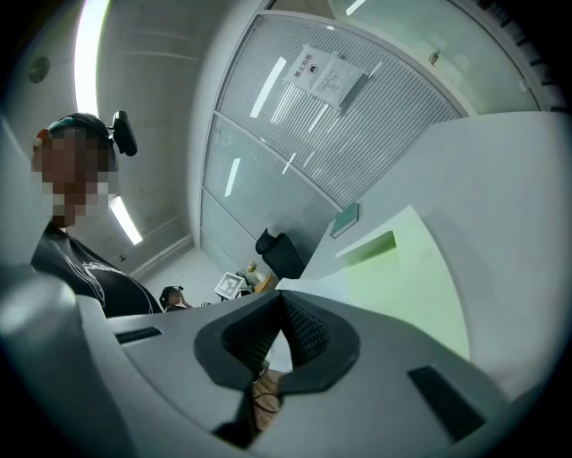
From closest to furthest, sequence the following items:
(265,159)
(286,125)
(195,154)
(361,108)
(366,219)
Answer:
(366,219)
(361,108)
(286,125)
(265,159)
(195,154)

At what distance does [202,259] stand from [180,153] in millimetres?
2722

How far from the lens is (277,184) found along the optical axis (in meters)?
1.24

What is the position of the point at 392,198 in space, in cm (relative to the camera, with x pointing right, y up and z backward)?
(42.8, 10.8, -44.6)

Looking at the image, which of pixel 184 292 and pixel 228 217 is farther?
pixel 184 292

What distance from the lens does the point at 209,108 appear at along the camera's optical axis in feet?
3.80

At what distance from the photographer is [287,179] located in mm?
1162

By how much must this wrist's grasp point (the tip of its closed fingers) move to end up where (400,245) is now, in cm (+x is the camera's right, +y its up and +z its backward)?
(20.5, 1.9, -8.1)

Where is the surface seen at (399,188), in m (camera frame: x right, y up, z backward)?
(0.464, 0.150, -0.437)

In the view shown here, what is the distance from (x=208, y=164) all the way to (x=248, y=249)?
1.36 meters

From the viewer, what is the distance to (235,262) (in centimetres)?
258.1

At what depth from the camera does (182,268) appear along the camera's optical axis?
9.916 feet

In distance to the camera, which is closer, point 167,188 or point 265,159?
point 265,159

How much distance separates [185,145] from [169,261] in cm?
302.0

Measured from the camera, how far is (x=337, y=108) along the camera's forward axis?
27.45 inches

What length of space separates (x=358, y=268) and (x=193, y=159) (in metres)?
2.38

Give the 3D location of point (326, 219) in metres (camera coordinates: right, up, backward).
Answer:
(0.372, 0.053, -1.162)

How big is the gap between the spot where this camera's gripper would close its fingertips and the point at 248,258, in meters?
2.25

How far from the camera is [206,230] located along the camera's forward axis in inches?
102.83

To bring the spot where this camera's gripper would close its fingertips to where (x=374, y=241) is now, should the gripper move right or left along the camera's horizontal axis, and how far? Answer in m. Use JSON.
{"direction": "right", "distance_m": 0.227}

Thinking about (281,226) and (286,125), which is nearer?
(286,125)

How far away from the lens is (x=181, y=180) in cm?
218.3

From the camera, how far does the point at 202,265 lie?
328.8 centimetres

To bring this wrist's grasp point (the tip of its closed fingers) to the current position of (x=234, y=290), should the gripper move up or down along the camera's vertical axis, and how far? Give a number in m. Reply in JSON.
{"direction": "down", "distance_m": 0.108}

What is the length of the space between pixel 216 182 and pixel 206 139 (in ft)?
1.88

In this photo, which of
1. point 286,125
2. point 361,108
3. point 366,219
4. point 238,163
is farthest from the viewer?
point 238,163

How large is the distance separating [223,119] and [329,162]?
3.949 ft
